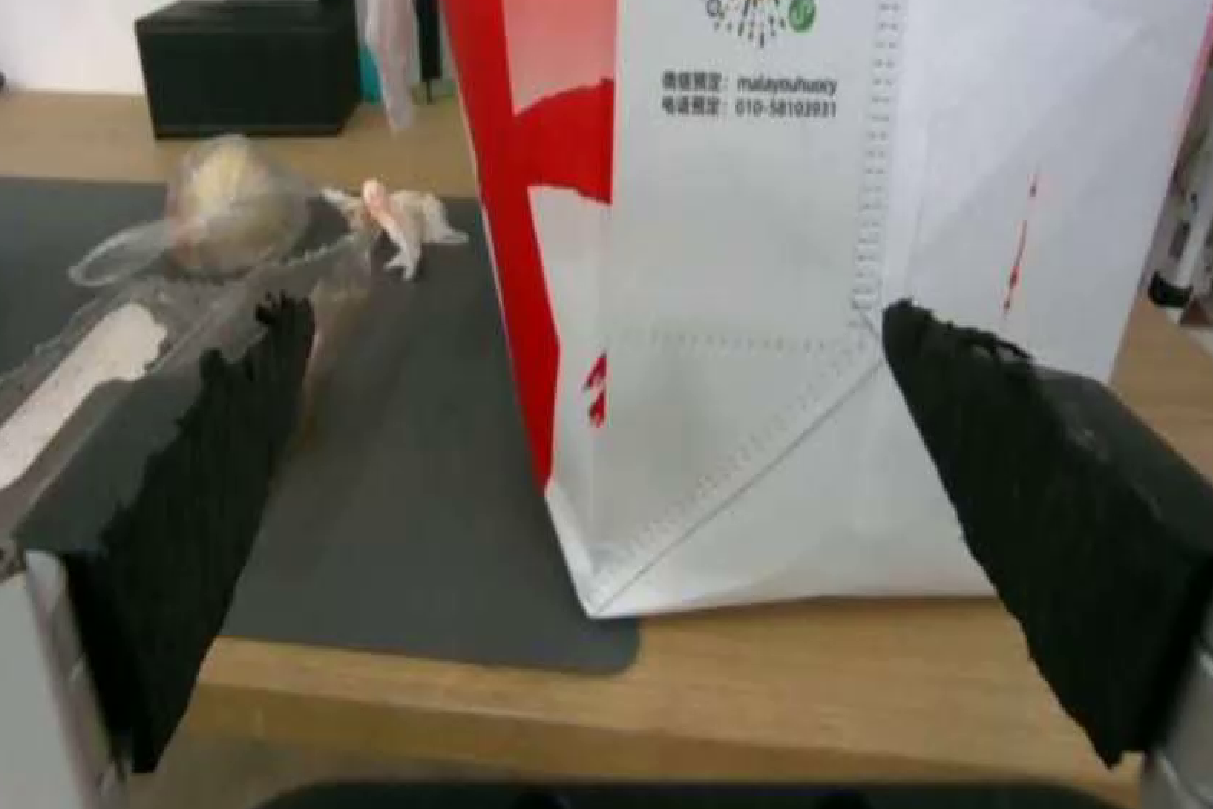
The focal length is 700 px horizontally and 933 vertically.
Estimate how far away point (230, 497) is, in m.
0.095
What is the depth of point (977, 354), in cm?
10.0
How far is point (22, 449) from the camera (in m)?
0.359
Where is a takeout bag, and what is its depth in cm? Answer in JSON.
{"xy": [789, 167], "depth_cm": 23.5}
